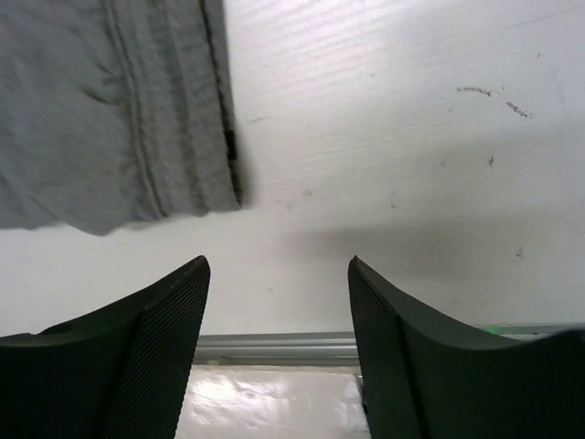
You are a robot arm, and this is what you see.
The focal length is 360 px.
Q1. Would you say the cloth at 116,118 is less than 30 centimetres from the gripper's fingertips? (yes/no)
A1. Yes

